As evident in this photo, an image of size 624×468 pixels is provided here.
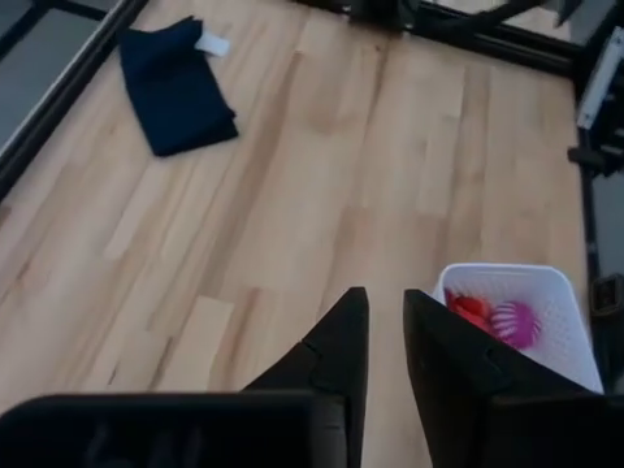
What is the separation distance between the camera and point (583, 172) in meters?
0.619

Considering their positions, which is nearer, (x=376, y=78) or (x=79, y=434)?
(x=79, y=434)

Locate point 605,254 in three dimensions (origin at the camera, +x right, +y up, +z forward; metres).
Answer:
(0.416, -0.028, 0.559)

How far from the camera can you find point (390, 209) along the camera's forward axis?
55.6 centimetres

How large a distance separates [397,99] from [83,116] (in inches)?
17.45

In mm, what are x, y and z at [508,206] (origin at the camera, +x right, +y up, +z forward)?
(281, 40, 577)

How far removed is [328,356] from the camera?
0.069 meters

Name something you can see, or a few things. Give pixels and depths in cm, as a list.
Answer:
- dark navy folded cloth (176, 85): 60.8 cm

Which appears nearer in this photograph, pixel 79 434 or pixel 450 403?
pixel 79 434

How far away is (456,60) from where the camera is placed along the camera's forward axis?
711mm

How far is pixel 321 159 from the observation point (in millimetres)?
585

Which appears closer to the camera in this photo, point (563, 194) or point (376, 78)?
point (563, 194)

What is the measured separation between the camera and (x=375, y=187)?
1.872 ft

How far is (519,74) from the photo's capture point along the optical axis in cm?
71.1

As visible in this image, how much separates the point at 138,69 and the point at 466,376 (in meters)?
0.648

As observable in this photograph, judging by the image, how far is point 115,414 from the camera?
36 millimetres

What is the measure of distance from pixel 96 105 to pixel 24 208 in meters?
0.170

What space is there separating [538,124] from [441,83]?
173 millimetres
